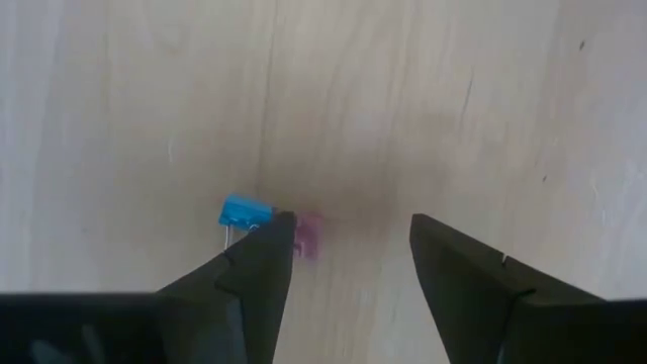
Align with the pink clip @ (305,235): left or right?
left
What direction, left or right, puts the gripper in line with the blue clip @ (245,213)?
left
